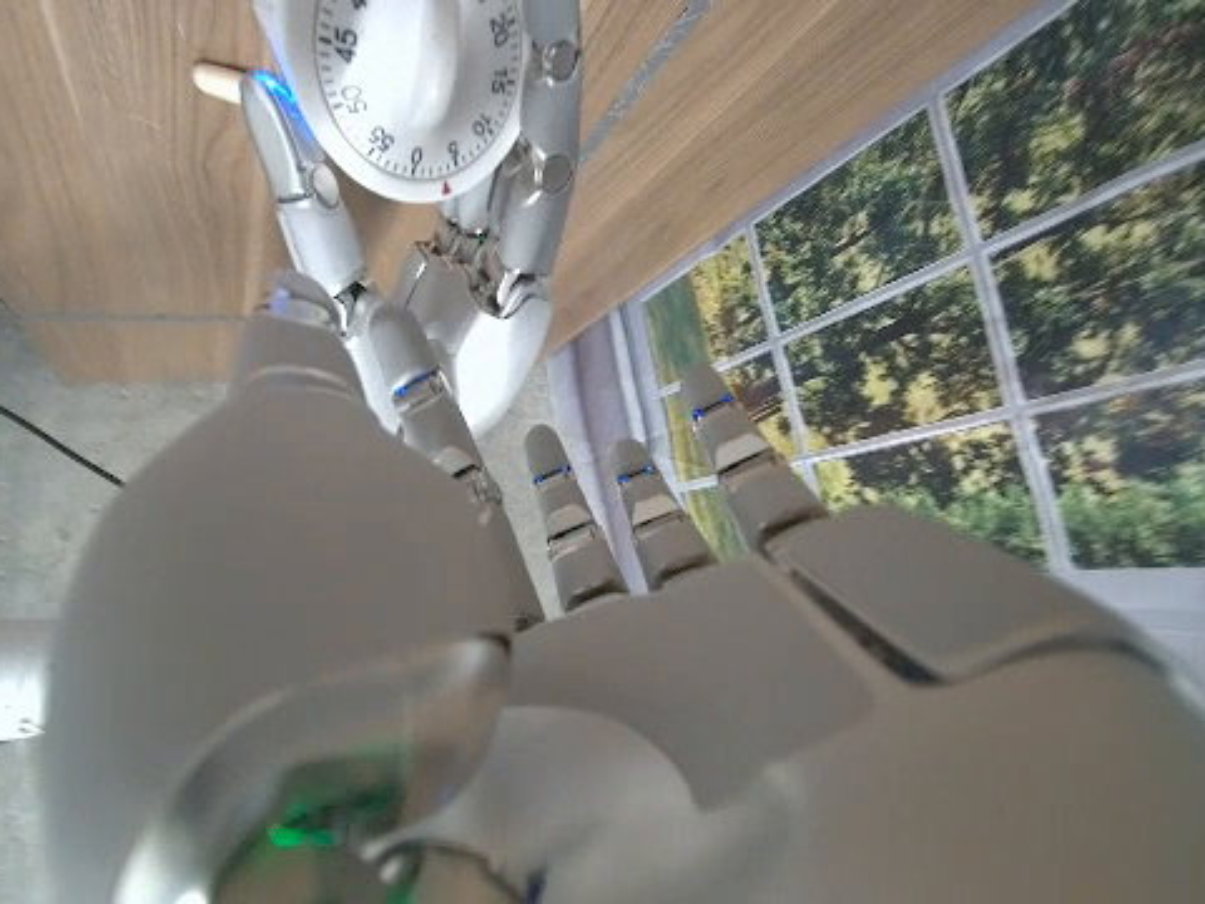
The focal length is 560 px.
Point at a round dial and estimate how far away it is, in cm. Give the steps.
Location: (415, 59)
Endpoints: (325, 100), (515, 100)
Size in the image = 515 − 325 = 190 px
Physical size ≈ 5.9 cm
Distance = focal length × physical size ÷ size in the image = 560 × 5.9 ÷ 190 = 17.4 cm
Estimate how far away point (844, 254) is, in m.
0.573
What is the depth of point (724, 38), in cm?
40.1
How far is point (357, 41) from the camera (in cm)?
16.1
